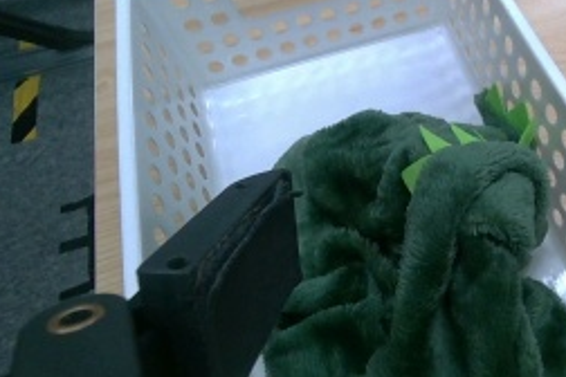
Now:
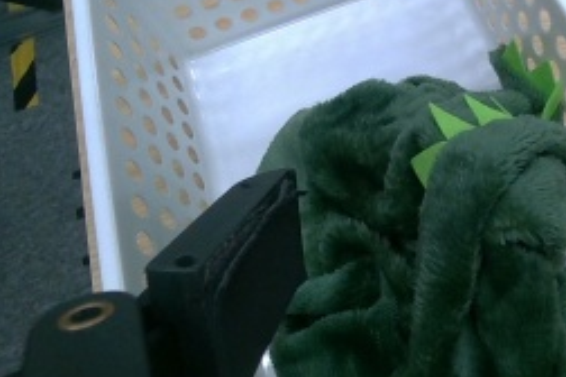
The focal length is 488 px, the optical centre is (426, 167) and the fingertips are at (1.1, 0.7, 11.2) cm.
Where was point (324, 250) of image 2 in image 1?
[319, 255]
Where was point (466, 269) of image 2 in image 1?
[443, 256]
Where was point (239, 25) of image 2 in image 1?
[253, 62]
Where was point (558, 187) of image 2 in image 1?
[524, 195]
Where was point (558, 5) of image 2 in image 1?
[532, 54]
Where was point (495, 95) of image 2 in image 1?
[476, 128]
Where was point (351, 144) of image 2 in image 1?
[350, 161]
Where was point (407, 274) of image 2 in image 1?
[393, 273]
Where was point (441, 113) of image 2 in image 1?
[429, 134]
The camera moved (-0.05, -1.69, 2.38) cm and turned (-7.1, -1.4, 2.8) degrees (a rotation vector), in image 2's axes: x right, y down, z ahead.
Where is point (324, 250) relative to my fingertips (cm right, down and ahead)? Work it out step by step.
Same point in image 1: (319, 255)
Lens distortion: small
Corrected for the turn = (319, 255) rotated by (7.1, 1.4, -2.8) degrees = (336, 198)
Shift in y = 198 − 250 = -52 px
Pixels from centre = 198 − 167 = 31 px
Depth = (focal length × move down − pixels from centre × move ahead) ÷ shift = (488 × (-1.69) − 31 × 2.38) ÷ (-52) = (-824.72 − 73.78) ÷ (-52) = -898.5 ÷ (-52) = 17.3 cm
Right of the camera = (x − centre x) × depth ÷ focal length = (324 − 426) × 17.3 ÷ 488 = -3.6 cm
Down from the camera = (y − centre y) × depth ÷ focal length = (250 − 167) × 17.3 ÷ 488 = 2.9 cm
Offset = (right, down, depth) − fingertips = (-3.6, 2.9, 17.3) − (1.1, 0.7, 11.2) = (-4.7, 2.2, 6.1) cm
Between the fingers? no
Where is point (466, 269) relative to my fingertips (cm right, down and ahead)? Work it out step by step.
Same point in image 1: (443, 256)
Lens distortion: small
Corrected for the turn = (443, 256) rotated by (7.1, 1.4, -2.8) degrees = (457, 193)
Shift in y = 193 − 269 = -76 px
Pixels from centre = 193 − 167 = 26 px
Depth = (focal length × move down − pixels from centre × move ahead) ÷ shift = (488 × (-1.69) − 26 × 2.38) ÷ (-76) = (-824.72 − 61.88) ÷ (-76) = -886.6 ÷ (-76) = 11.7 cm
Right of the camera = (x − centre x) × depth ÷ focal length = (466 − 426) × 11.7 ÷ 488 = 1.0 cm
Down from the camera = (y − centre y) × depth ÷ focal length = (269 − 167) × 11.7 ÷ 488 = 2.4 cm
Offset = (right, down, depth) − fingertips = (1.0, 2.4, 11.7) − (1.1, 0.7, 11.2) = (-0.1, 1.7, 0.5) cm
Between the fingers? no
